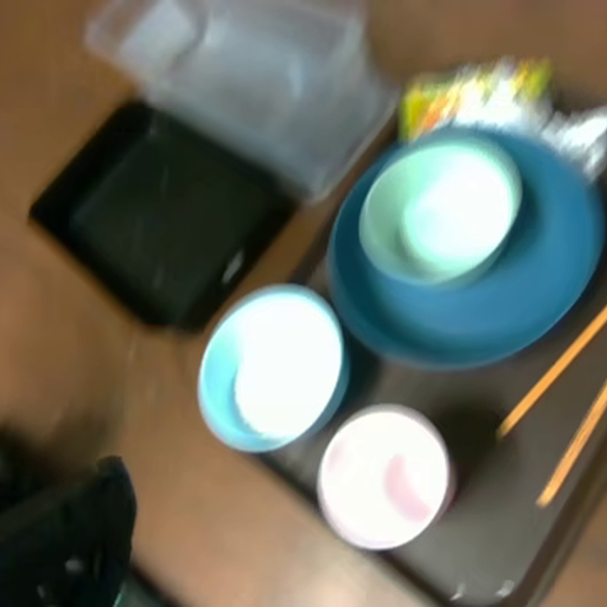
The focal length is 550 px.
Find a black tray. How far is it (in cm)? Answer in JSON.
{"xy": [484, 557], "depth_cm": 36.6}
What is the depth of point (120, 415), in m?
0.50
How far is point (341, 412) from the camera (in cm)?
43.3
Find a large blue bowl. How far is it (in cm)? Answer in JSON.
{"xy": [466, 326], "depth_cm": 42.5}
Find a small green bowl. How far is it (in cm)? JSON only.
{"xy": [444, 196], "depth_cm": 46.5}
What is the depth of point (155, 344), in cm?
51.8
